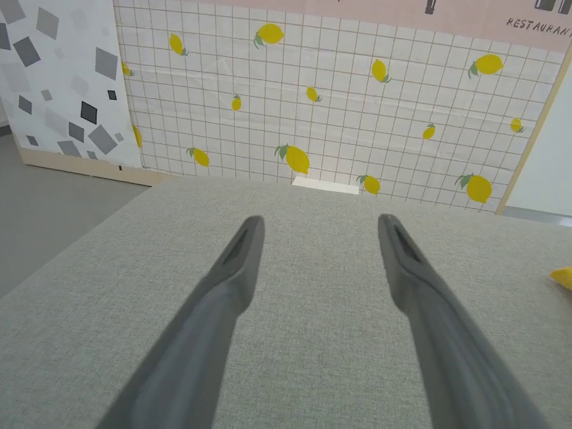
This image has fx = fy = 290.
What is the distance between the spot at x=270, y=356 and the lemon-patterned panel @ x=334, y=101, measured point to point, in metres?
Around 0.776 metres
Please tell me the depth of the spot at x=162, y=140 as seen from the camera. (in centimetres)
Around 103.0 centimetres
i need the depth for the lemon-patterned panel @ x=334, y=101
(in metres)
Around 0.838 metres
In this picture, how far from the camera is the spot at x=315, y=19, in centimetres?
Around 74.1 centimetres
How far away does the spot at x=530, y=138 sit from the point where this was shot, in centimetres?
Around 75.8 centimetres
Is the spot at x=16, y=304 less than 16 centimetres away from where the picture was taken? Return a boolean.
False
